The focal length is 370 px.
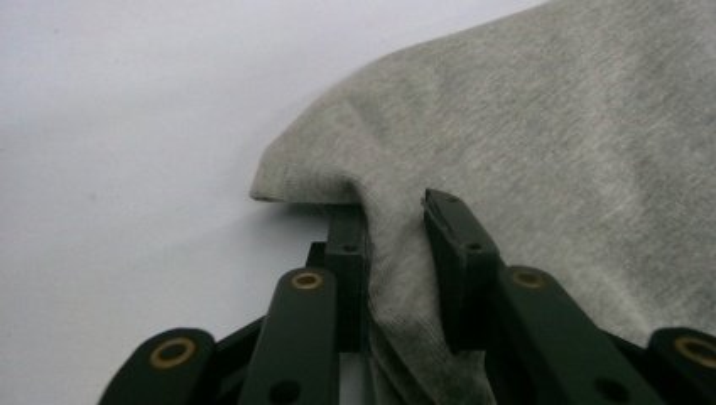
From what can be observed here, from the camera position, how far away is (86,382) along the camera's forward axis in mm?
92

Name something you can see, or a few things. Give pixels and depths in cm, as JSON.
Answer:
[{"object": "fabric", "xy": [541, 152], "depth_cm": 9.6}]

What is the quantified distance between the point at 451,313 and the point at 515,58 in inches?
3.20

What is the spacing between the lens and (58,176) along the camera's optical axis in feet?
0.367

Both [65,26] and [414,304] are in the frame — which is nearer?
[414,304]

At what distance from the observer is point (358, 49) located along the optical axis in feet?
0.474

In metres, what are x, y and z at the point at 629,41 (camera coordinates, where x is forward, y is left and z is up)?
(0.111, -0.082, 0.049)

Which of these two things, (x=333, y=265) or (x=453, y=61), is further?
(x=453, y=61)

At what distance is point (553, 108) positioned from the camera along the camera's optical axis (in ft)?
0.330

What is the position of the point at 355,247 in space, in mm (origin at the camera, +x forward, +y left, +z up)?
(73, 1, -9)

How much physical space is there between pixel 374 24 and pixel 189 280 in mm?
120

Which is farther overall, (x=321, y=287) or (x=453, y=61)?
(x=453, y=61)

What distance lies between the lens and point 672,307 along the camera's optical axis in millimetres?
78

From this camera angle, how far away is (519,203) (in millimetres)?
90

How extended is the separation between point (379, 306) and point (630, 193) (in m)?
0.068

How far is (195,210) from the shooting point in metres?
0.112

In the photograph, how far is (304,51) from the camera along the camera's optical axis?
0.141 meters
